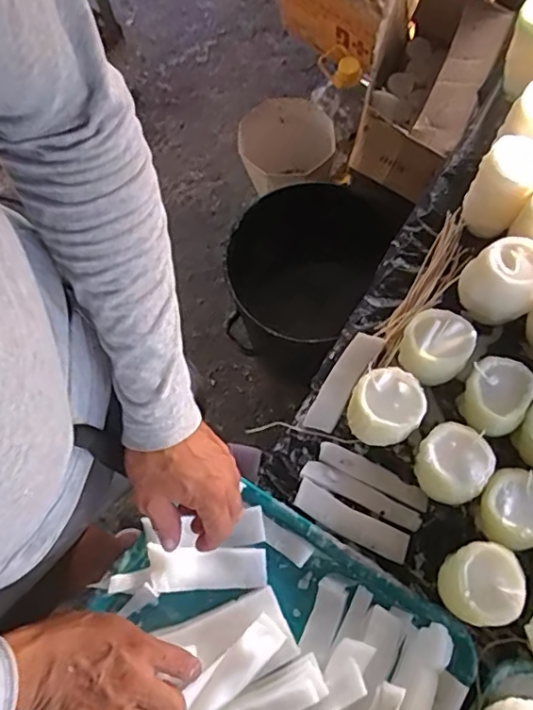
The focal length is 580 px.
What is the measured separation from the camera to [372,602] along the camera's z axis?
54.7cm

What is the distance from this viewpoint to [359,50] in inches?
50.32

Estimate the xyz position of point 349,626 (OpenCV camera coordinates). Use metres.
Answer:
(0.081, 0.261, 0.538)

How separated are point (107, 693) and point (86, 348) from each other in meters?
0.266

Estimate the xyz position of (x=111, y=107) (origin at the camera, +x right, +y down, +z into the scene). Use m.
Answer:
(-0.094, -0.152, 0.377)

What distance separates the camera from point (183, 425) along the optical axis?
47.1cm

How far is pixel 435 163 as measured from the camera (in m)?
1.010

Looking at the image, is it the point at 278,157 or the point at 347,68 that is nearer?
the point at 347,68

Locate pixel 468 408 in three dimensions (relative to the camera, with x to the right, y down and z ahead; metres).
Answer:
(0.206, 0.055, 0.566)

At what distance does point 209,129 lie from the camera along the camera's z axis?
5.061 feet

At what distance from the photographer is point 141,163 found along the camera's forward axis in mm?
416

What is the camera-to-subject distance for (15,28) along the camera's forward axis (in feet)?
0.985

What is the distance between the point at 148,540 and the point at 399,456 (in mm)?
269

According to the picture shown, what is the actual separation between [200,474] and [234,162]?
1.181 meters

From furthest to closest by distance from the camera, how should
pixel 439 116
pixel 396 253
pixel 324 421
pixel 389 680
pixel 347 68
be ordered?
pixel 347 68 → pixel 439 116 → pixel 396 253 → pixel 324 421 → pixel 389 680

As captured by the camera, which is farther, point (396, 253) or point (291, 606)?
point (396, 253)

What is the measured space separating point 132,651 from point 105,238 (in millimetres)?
319

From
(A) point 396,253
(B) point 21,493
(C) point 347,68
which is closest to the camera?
(B) point 21,493

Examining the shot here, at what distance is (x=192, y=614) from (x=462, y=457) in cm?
30.3

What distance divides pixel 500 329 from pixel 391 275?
0.459 feet

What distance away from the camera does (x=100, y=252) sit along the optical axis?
0.417 meters

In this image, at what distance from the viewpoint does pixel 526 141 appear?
1.884ft

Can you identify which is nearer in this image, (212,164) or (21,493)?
(21,493)
